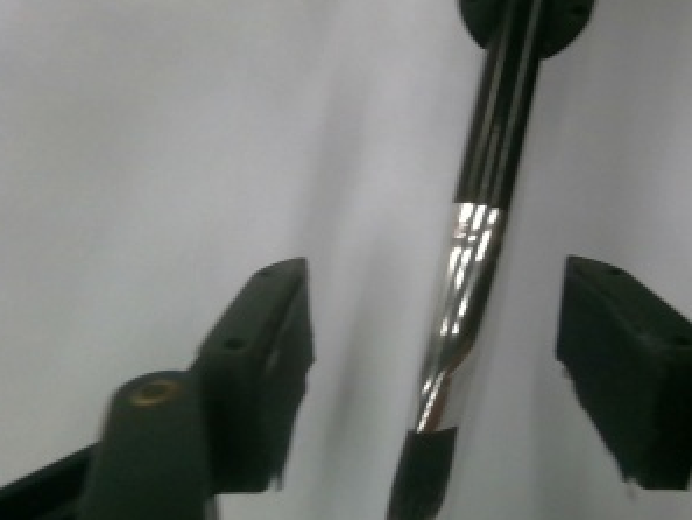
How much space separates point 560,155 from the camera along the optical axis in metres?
0.17

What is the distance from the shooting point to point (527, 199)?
168mm

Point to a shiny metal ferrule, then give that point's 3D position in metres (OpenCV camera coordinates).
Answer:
(476,250), at (0.027, -0.002, 0.101)

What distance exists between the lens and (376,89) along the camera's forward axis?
0.591 feet

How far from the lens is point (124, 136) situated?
17.5 cm

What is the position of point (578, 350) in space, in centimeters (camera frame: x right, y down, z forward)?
(4.3, 1.7, 9.0)

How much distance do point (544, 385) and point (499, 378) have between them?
1.4cm

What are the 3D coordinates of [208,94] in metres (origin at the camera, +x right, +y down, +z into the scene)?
(-0.047, -0.057, 0.179)

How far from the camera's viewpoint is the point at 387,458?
0.483 ft

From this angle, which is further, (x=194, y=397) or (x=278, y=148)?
(x=278, y=148)

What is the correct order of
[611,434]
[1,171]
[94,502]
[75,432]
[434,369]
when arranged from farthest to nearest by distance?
[1,171], [75,432], [434,369], [611,434], [94,502]

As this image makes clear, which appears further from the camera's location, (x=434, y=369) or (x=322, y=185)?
(x=322, y=185)

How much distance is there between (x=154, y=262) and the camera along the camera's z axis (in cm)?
16.3

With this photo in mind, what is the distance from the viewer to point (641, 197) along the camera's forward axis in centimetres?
16.8

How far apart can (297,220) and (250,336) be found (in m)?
0.10

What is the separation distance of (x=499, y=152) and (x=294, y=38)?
115mm

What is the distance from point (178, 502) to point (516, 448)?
12.2 centimetres

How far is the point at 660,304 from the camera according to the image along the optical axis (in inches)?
3.08
